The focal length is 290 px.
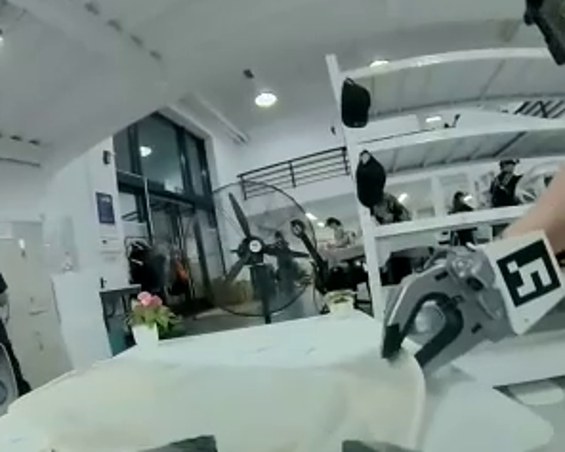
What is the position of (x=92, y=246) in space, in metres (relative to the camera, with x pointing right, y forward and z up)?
(-2.481, 3.401, -0.166)

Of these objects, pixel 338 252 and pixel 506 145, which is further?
pixel 338 252

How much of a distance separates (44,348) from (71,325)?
1.258 feet

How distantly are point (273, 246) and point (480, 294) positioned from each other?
143.7cm

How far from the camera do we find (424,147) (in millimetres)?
1477

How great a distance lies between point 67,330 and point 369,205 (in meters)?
2.954

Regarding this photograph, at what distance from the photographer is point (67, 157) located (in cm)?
294.3

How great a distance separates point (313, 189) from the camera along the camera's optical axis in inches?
308.08

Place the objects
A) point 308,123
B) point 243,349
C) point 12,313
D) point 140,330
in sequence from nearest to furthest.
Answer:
1. point 243,349
2. point 140,330
3. point 12,313
4. point 308,123

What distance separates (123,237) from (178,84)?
250.7 cm

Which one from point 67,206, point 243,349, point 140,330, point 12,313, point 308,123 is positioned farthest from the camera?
point 308,123

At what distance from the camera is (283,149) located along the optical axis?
8032mm

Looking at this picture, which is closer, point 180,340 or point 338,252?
point 180,340

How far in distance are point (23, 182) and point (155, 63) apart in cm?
199.7

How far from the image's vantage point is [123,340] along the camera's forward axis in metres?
2.879

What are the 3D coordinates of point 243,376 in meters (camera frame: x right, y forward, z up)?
(-0.060, 0.389, -0.225)

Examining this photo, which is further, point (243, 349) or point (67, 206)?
point (67, 206)

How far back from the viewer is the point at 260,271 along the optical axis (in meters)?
1.693

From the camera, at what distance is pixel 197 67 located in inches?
95.82

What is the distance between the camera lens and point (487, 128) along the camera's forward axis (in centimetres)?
130.2

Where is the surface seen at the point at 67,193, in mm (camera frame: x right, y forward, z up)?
(-2694, 3249, 547)

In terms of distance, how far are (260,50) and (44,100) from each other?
2039 mm

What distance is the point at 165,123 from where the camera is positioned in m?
6.484
